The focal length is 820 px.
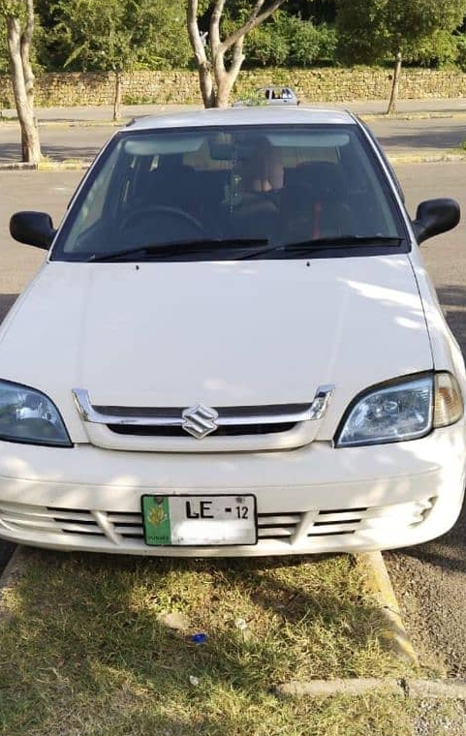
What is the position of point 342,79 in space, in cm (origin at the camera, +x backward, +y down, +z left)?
(-4384, -1528, -581)

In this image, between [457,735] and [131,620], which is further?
[131,620]

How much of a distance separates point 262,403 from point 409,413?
1.72 feet

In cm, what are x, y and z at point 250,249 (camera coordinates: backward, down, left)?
(-373, -54, -8)

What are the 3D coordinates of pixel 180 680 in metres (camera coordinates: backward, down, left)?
(-2.59, 0.98, 0.16)

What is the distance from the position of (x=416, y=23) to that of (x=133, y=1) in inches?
465

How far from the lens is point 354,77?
144ft

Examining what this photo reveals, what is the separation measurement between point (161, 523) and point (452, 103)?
137 feet

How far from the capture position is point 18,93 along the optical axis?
17158mm

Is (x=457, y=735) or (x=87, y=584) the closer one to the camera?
(x=457, y=735)

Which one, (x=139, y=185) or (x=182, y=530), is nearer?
(x=182, y=530)

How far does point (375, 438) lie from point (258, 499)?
0.45 meters

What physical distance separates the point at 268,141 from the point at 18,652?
2801 millimetres

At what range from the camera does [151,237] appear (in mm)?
3896

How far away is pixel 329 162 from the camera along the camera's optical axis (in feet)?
13.9

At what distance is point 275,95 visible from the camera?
96.3ft

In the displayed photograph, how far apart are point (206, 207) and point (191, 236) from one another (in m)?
0.24

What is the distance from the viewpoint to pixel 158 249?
149 inches

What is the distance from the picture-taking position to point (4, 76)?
4140cm

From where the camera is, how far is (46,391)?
2.88 meters

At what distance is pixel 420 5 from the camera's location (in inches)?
1079

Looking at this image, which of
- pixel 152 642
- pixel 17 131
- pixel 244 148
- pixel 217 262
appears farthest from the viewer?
pixel 17 131

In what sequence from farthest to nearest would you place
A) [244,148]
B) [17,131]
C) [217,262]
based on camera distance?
1. [17,131]
2. [244,148]
3. [217,262]
